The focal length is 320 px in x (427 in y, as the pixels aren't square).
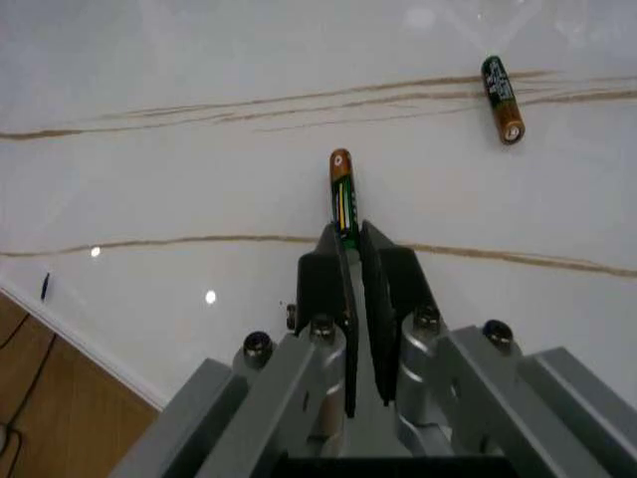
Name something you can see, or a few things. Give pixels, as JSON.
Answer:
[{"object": "green battery", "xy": [343, 202]}]

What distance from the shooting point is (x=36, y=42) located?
9.52 inches

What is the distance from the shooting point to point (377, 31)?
7.54 inches

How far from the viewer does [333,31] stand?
198 millimetres

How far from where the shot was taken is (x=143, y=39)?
223 mm

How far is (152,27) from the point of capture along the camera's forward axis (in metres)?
0.227
